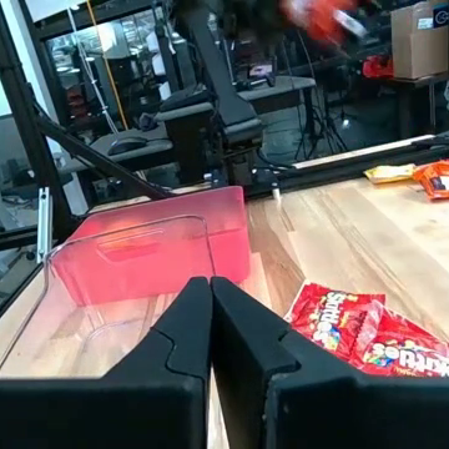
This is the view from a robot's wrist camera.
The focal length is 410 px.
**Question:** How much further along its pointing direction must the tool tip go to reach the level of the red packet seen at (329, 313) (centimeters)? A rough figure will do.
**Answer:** 19

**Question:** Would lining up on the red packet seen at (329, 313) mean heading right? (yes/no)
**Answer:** Yes

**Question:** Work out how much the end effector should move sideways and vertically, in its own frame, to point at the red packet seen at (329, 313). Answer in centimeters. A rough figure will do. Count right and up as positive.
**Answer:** 12, -13

